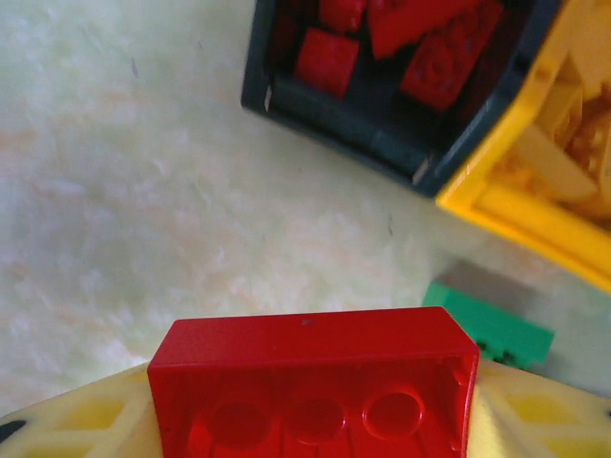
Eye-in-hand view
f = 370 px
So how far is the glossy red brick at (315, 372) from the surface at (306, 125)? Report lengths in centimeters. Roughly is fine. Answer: 16 cm
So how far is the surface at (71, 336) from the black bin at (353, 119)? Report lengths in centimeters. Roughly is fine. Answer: 22 cm
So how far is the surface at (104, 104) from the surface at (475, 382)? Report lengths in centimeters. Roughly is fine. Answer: 26 cm
